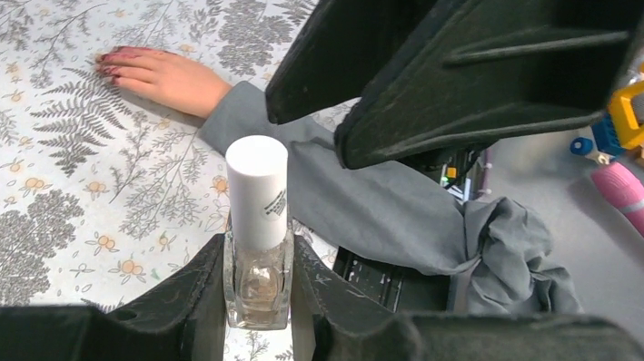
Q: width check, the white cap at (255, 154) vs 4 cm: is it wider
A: no
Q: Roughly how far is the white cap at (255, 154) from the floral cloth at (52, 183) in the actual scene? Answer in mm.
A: Approximately 370 mm.
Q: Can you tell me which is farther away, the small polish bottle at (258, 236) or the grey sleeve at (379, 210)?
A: It would be the grey sleeve.
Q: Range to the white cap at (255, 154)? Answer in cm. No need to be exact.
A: That's 9 cm.
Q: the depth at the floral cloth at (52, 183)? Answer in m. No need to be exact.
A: Its depth is about 0.40 m.
